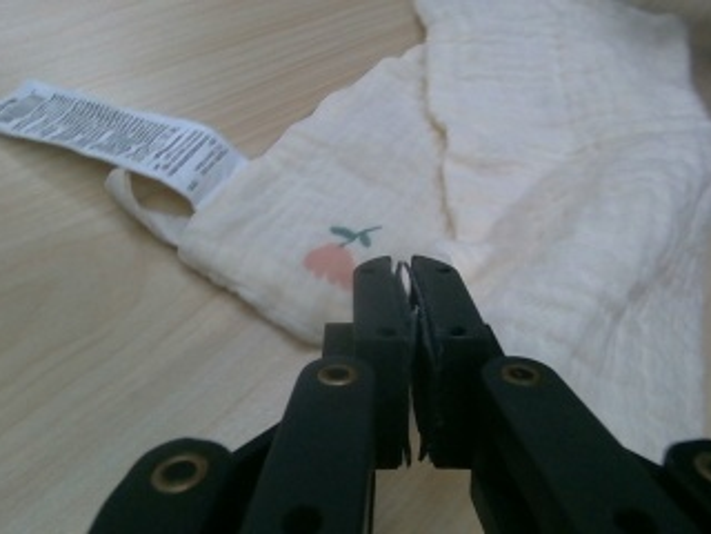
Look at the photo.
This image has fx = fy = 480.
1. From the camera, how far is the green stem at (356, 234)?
That's 16.2 cm.
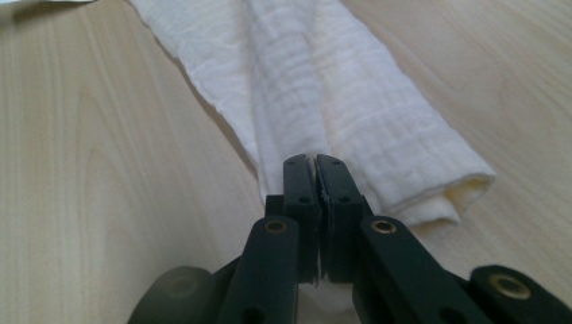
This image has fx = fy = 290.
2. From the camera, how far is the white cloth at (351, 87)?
That's 11.2 cm.
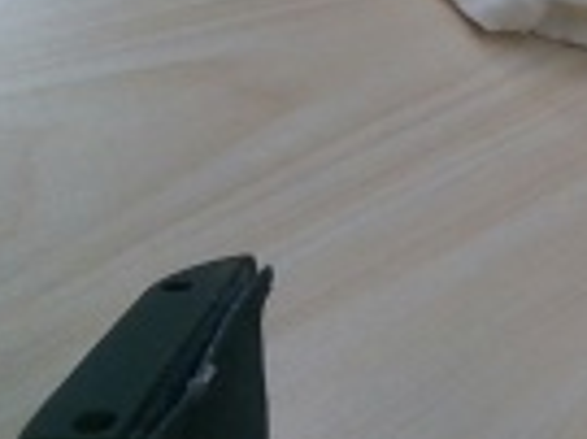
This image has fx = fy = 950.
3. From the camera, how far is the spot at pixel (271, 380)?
That's 16.8 cm.
